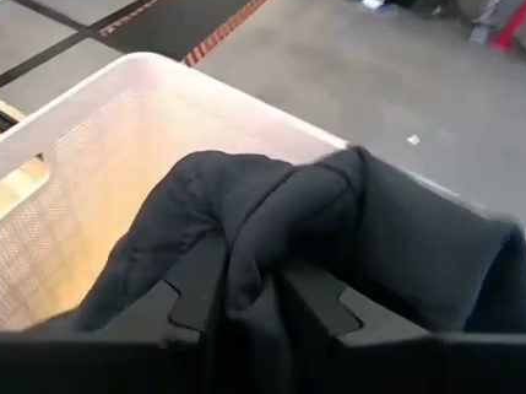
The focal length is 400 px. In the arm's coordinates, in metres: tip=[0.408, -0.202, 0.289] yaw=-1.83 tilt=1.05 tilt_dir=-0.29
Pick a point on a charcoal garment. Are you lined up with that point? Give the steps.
Charcoal garment: pixel (337, 211)
Where the gripper would land if lowered vertically: (245, 255)
Offset right in the image: about 0.020 m
Offset up in the image: about 0.002 m
Image right, in the arm's axes = (cos(yaw), sin(yaw)) = (cos(-1.83), sin(-1.83)) = (-0.256, -0.967)
Image up, in the arm's axes = (-sin(yaw), cos(yaw)) = (0.967, -0.256)
Move = offset right * image right + offset up * image up = 0.020 * (-0.256, -0.967) + 0.002 * (0.967, -0.256) = (-0.003, -0.020) m
Goal = tip + move = (0.408, -0.202) + (-0.003, -0.020) = (0.405, -0.222) m
Distance to move = sqrt((-0.003)^2 + (-0.020)^2) = 0.02022 m
Lined up (within 0.02 m)? 0.02022 >= 0.02, so no
